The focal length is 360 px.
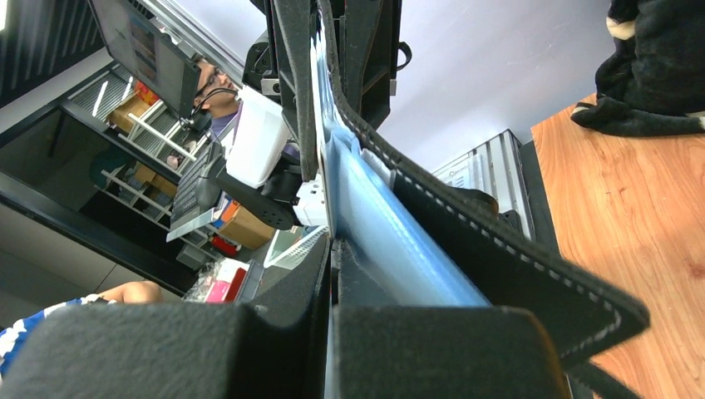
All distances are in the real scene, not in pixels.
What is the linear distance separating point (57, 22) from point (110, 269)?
8.158 ft

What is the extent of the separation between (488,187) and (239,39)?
52.6 centimetres

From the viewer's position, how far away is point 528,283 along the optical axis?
77 mm

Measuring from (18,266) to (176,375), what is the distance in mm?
4984

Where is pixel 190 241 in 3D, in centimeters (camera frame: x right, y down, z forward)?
(-232.8, 64.7, 523.7)

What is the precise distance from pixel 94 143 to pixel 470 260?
491.5cm

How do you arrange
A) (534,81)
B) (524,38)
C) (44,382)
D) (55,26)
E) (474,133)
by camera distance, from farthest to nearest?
(55,26) → (474,133) → (534,81) → (524,38) → (44,382)

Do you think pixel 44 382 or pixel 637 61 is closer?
pixel 44 382

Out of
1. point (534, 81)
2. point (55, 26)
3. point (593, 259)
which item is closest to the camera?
point (593, 259)

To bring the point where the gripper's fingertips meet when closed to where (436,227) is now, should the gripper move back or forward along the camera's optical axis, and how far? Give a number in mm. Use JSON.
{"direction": "back", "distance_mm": 59}

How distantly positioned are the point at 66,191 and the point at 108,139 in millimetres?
694

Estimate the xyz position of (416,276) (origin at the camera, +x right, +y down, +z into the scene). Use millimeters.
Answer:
(15, 18, 81)

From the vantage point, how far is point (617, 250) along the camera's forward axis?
0.40m

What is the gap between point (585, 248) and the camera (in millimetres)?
430

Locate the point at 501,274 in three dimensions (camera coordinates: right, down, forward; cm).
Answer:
(3.4, 1.7, 8.1)

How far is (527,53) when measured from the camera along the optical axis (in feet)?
1.91

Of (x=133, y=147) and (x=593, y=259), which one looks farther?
(x=133, y=147)

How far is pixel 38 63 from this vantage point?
352.3 centimetres

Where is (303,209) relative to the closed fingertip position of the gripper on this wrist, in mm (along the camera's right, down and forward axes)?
(-56, -3, 341)

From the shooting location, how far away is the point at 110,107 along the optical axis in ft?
12.89

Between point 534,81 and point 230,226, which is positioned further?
point 230,226

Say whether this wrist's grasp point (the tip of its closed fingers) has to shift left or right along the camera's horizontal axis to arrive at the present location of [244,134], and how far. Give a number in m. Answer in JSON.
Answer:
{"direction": "left", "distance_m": 0.113}

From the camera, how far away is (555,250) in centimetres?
47.3

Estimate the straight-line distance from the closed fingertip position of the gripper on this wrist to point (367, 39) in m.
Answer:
0.09

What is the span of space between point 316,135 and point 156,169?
14.891ft

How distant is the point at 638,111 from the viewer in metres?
0.46

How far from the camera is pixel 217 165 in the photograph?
594 mm
